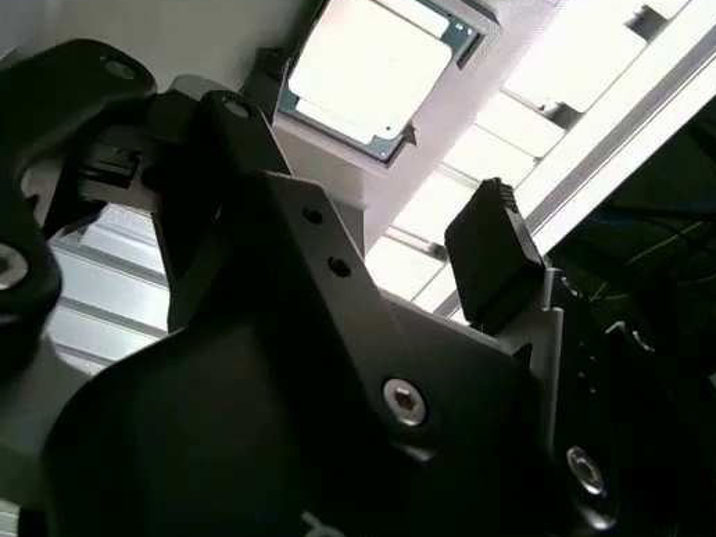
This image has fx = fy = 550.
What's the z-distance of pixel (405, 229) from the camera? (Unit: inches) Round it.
10
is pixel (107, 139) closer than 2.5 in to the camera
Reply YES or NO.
NO
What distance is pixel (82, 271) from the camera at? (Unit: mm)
258
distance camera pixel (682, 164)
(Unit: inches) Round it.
45
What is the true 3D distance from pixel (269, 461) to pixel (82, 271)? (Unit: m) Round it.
0.23
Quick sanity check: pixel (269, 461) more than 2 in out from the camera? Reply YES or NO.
YES
